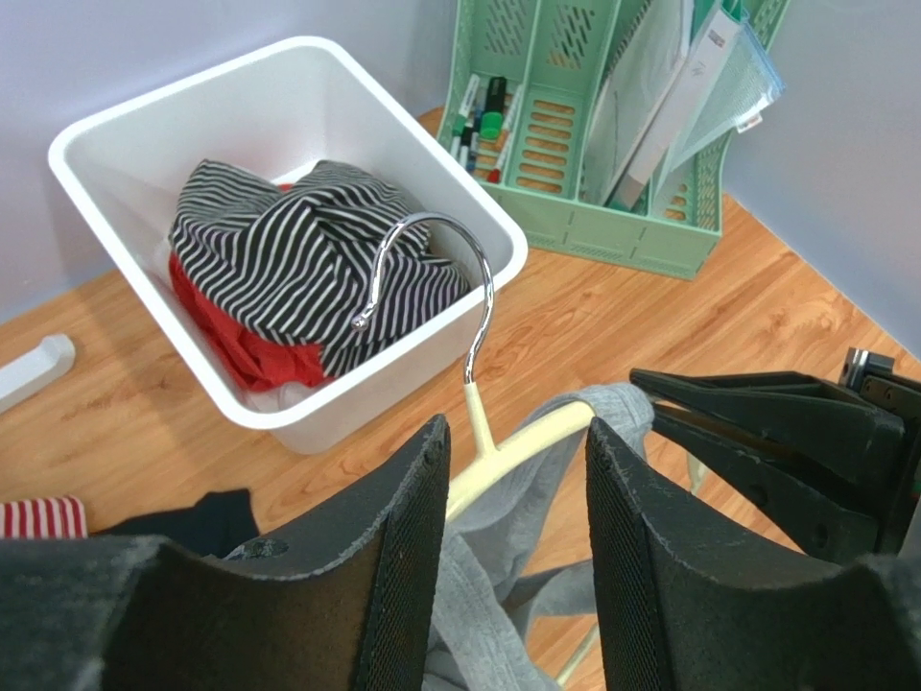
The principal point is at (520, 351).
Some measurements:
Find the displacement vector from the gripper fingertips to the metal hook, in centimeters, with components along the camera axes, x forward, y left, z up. 34.4, 12.6, 4.2
